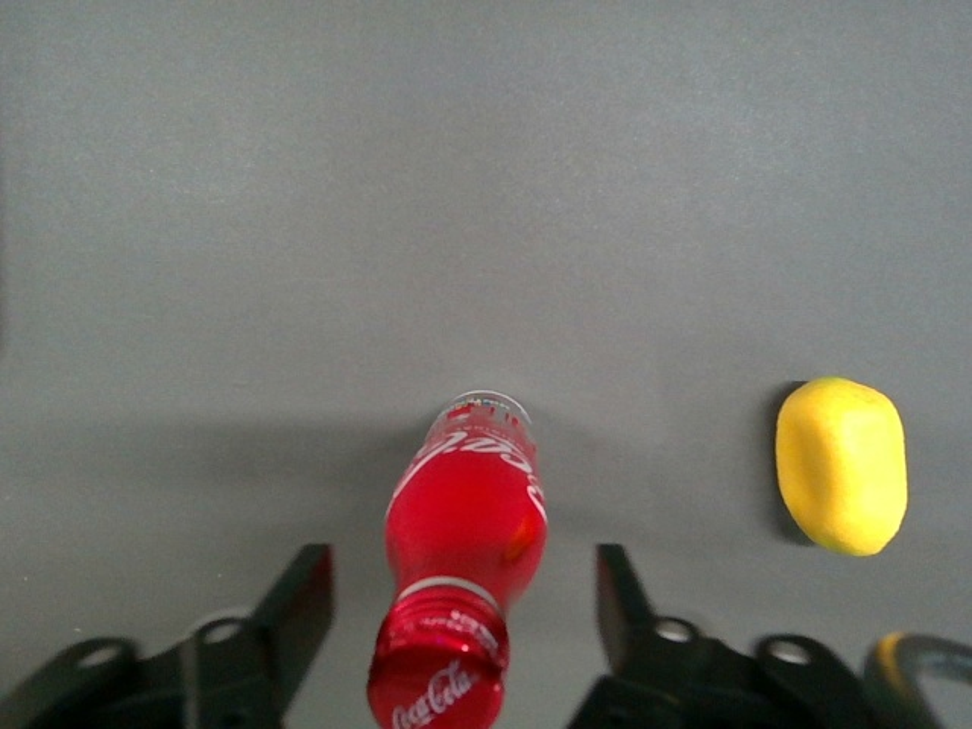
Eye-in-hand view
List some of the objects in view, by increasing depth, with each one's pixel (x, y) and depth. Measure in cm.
1. red Coca-Cola bottle: [467, 520], 14.7 cm
2. yellow lemon: [840, 451], 25.3 cm

